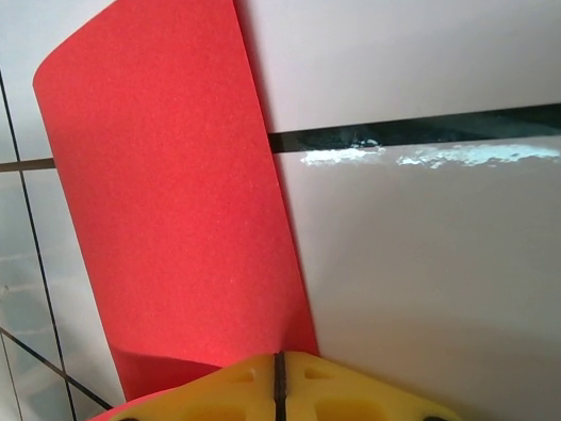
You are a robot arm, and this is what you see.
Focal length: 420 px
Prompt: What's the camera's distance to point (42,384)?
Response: I'd estimate 225 mm.

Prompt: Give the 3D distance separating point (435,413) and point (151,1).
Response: roughly 102 mm

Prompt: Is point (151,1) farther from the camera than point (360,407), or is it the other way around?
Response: Point (151,1) sits farther back.

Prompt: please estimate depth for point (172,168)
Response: It's 105 mm away.

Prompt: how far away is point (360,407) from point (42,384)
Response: 222 mm

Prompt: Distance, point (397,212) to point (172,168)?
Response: That's roughly 59 mm.

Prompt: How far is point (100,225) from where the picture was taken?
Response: Approximately 137 mm.

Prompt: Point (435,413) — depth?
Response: Looks like 64 mm.

